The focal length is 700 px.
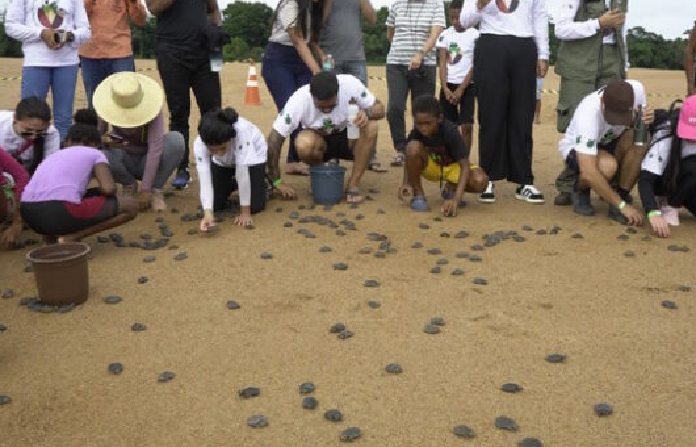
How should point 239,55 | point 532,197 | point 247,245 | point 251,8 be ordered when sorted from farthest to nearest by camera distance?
point 251,8 → point 239,55 → point 532,197 → point 247,245

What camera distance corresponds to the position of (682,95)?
1536cm

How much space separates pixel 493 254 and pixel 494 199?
1.39 meters

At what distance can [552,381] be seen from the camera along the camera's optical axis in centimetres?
290

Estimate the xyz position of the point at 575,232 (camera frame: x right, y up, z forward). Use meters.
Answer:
(1.61, -0.06, 4.84)

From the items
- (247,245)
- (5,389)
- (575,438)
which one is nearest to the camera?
(575,438)

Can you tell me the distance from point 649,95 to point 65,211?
14.0 m

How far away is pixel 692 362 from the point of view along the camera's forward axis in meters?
3.02

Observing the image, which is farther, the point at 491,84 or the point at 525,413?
the point at 491,84

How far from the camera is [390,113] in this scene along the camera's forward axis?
6770 mm

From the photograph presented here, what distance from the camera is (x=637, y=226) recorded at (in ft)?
16.1

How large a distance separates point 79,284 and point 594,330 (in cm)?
265

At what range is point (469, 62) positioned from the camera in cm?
644

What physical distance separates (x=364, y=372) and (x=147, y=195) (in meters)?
3.07

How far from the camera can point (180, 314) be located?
3.68 meters

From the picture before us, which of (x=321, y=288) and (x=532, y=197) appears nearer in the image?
(x=321, y=288)

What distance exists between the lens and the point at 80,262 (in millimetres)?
3755

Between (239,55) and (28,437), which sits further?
(239,55)

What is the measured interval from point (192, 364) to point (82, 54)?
3.72 meters

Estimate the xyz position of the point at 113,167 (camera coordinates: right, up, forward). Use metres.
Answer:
(-1.77, 0.43, 5.43)

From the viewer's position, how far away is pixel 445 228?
16.4ft

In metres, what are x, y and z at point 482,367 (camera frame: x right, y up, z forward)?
(0.59, -0.63, 3.03)

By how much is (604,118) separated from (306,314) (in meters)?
2.64
